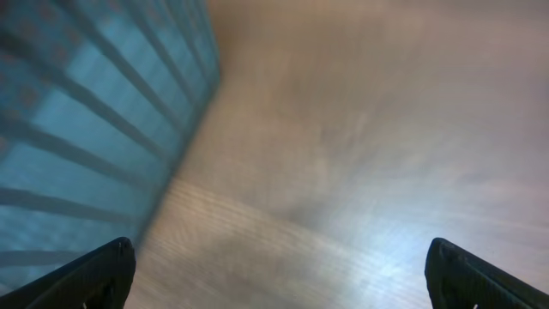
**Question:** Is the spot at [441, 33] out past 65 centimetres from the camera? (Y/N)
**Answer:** N

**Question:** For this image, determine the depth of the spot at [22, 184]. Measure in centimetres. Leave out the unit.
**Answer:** 16.8

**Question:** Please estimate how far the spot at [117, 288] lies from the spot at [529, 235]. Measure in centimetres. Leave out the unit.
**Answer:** 37.4

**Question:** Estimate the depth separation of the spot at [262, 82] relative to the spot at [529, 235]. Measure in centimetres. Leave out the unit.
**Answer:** 11.8

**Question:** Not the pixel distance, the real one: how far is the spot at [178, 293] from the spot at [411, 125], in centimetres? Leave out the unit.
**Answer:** 34.2

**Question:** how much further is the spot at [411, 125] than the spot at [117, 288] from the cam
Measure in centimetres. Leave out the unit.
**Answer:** 26.1

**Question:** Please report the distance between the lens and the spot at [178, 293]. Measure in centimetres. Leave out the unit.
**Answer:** 31.1

